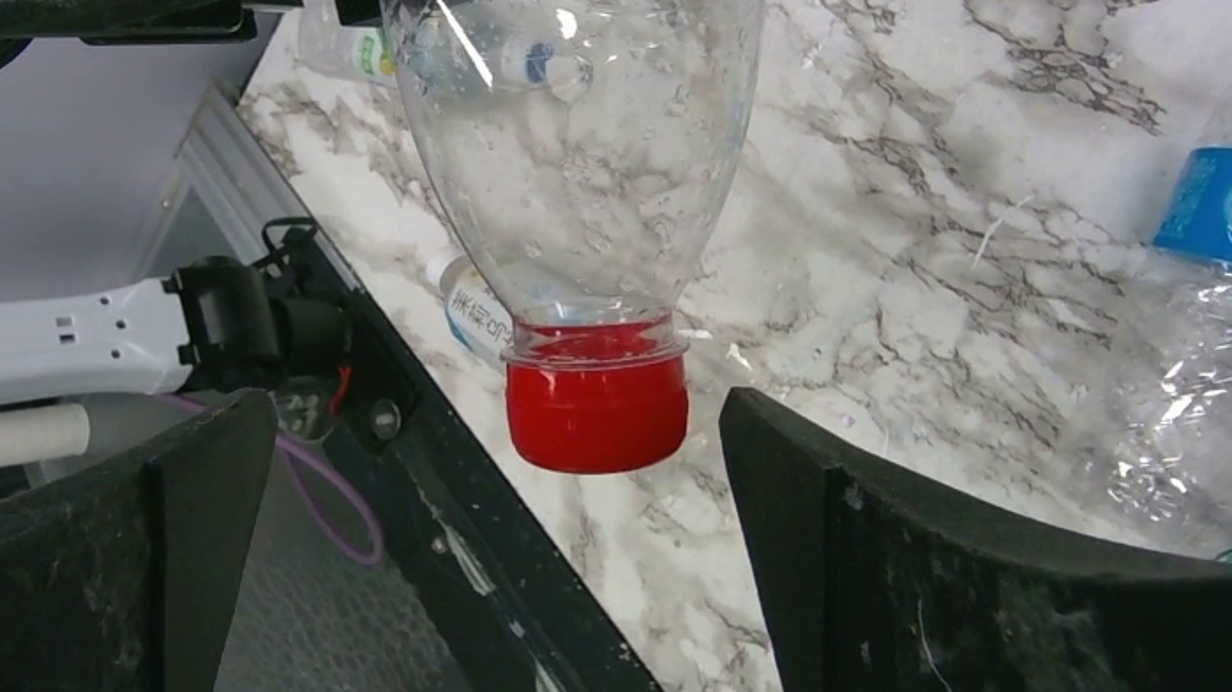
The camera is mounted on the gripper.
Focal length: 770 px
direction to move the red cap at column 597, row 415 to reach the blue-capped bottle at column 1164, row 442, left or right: right
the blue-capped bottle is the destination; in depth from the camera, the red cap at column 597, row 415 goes farther
